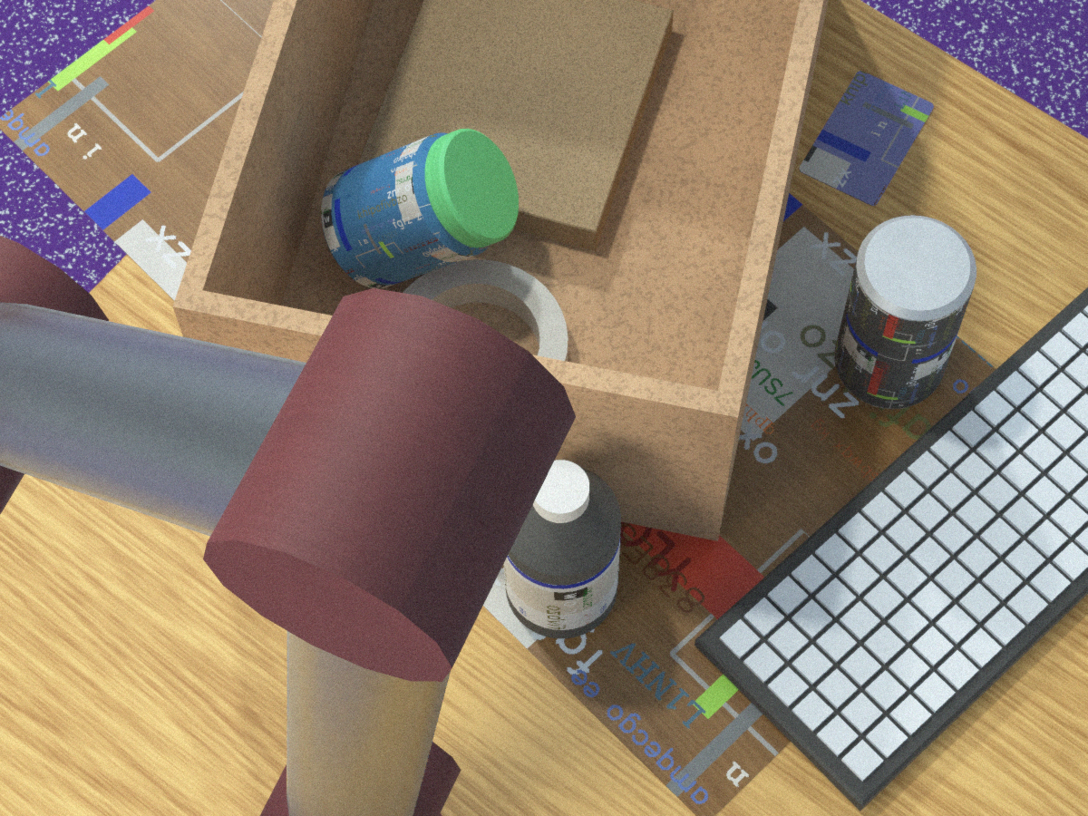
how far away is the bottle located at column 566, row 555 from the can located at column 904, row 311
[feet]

0.8 ft

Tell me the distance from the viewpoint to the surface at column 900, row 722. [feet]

4.0 ft

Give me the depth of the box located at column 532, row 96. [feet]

4.5 ft

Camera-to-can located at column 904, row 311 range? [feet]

4.0 ft

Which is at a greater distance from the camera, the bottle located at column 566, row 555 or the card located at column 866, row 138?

the card

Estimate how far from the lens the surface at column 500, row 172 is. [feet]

4.3 ft

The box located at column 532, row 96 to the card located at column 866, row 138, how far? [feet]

0.7 ft

